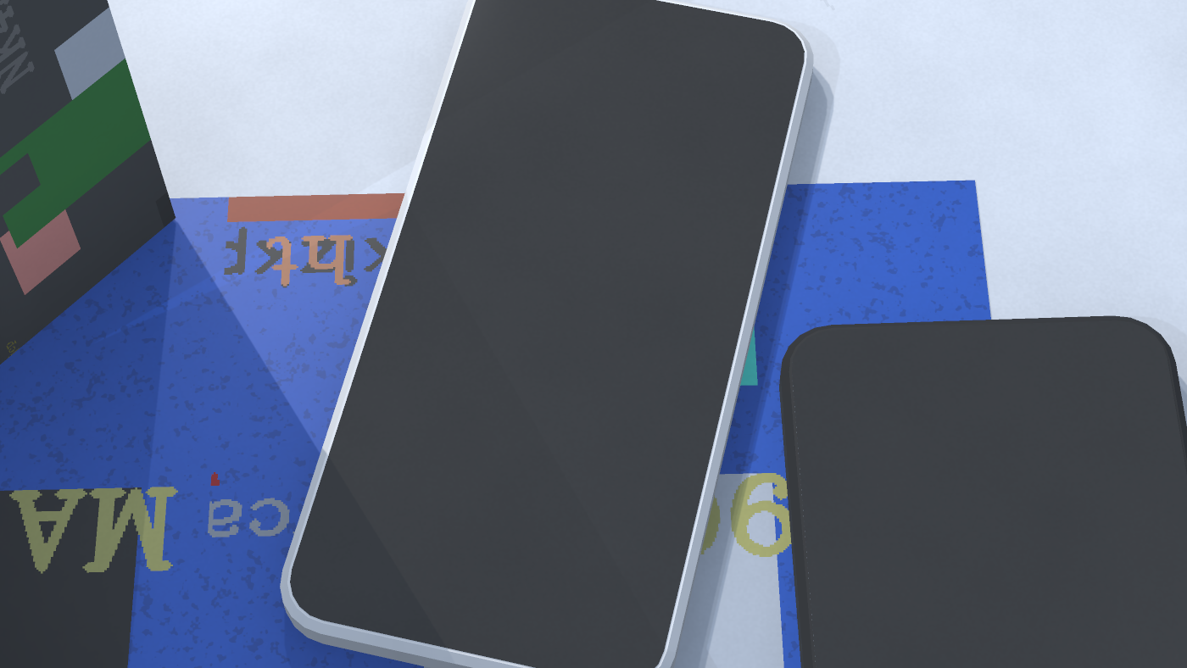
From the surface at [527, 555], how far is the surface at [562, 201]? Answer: 7.6 centimetres
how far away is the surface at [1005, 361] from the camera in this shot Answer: 44.6 centimetres
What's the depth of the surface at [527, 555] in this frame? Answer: 42.7 centimetres
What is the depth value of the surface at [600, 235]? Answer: 46.0 centimetres
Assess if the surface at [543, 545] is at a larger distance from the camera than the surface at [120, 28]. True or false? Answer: false
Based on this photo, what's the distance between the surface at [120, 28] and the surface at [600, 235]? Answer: 11.6 centimetres
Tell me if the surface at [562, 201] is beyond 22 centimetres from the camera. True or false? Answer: true
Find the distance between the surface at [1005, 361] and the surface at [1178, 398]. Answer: 3.3 centimetres
